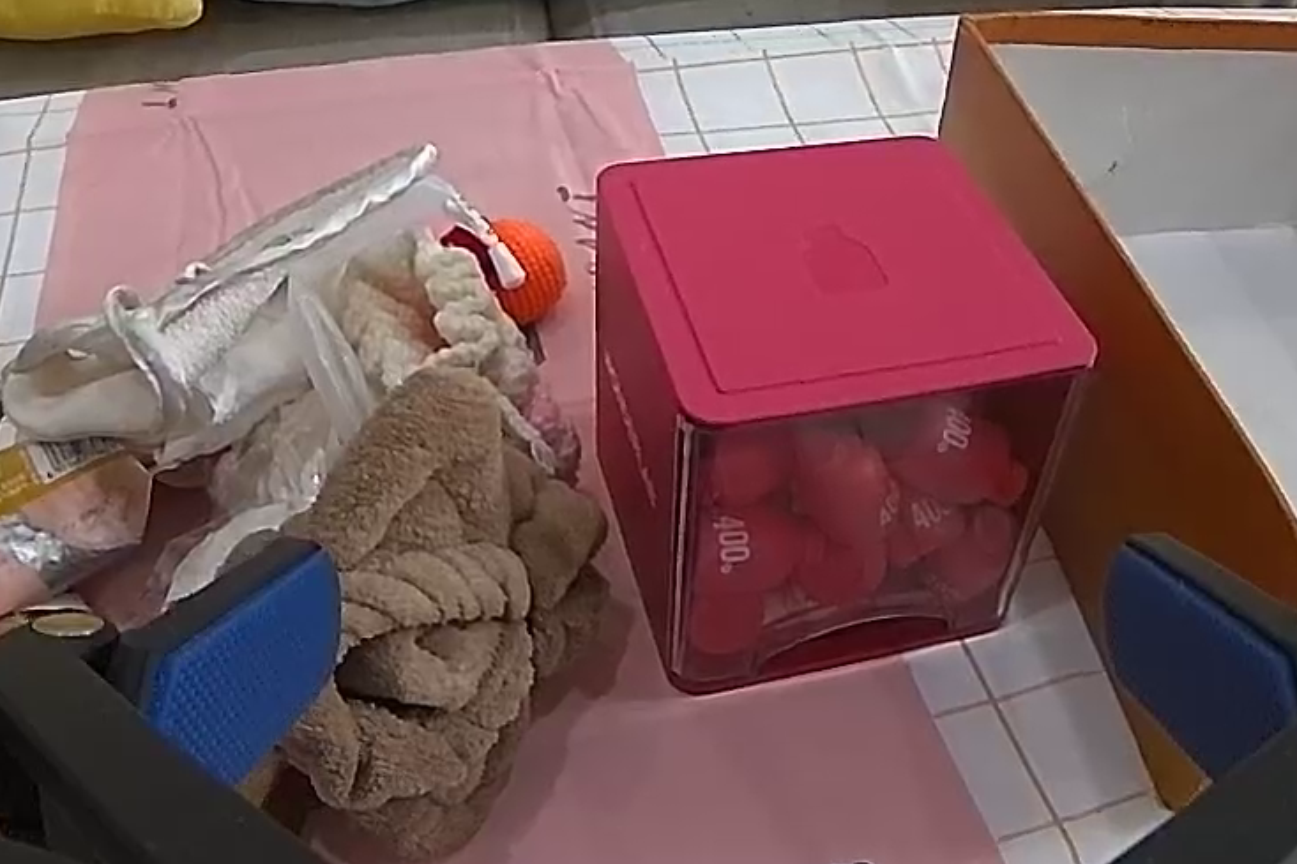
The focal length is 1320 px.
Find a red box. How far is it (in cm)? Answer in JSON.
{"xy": [838, 364], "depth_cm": 33.9}
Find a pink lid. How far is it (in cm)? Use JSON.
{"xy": [827, 276], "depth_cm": 36.8}
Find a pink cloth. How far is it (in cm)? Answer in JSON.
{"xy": [642, 787], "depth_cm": 35.9}
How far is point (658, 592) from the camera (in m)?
0.384
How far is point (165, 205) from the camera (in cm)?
57.0
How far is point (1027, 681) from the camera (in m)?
0.396
